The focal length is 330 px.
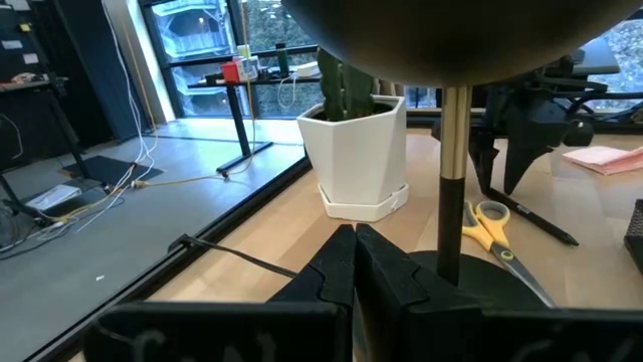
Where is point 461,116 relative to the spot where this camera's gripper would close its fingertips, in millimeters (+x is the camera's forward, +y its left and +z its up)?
(71, -66, 57)

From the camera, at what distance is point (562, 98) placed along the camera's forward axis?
36.7cm

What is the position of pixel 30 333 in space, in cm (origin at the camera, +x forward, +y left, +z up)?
(151.8, 138.4, -70.3)

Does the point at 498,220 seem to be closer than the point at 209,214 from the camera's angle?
Yes

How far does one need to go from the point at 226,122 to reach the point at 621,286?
474.6 centimetres

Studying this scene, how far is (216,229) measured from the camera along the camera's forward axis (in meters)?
0.431

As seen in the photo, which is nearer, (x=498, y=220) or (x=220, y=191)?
(x=498, y=220)

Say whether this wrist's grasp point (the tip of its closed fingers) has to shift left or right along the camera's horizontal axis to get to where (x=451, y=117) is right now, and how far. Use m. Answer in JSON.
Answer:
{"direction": "right", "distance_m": 0.061}

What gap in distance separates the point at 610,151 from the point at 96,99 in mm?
4766

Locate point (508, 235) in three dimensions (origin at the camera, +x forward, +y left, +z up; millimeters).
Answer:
(374, -213, -60)

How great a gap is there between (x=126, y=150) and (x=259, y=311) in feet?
15.323

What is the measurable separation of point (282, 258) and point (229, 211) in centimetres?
13.4

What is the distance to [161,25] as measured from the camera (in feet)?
13.461

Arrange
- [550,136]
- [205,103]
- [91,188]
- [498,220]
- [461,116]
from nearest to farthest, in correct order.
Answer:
1. [461,116]
2. [550,136]
3. [498,220]
4. [91,188]
5. [205,103]

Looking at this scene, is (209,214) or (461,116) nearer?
(461,116)

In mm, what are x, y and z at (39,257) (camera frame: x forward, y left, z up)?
(2102, 1863, -484)

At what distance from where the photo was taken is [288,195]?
532 mm

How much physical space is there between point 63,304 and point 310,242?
192.4 cm

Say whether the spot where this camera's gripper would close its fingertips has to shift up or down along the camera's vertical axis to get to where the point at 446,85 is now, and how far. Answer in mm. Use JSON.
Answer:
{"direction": "up", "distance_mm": 64}

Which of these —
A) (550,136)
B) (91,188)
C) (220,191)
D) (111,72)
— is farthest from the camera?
(111,72)

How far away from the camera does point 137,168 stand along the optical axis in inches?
132.84

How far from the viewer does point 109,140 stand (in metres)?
4.111

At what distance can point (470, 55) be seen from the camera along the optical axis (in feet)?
0.406

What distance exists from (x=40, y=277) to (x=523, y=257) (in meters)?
2.519

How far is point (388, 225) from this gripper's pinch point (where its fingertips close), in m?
0.322

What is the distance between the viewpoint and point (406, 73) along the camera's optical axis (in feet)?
0.471

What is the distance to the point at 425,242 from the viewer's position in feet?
1.247
